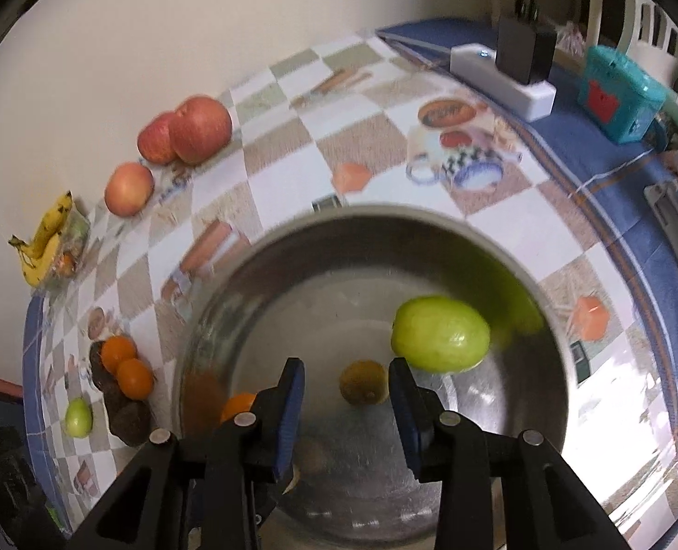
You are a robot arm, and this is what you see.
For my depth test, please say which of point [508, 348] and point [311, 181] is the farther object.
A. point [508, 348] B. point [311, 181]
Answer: B. point [311, 181]
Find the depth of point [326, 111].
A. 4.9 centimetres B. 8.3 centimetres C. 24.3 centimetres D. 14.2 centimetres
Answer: C. 24.3 centimetres
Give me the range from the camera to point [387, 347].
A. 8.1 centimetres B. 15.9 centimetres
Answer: B. 15.9 centimetres
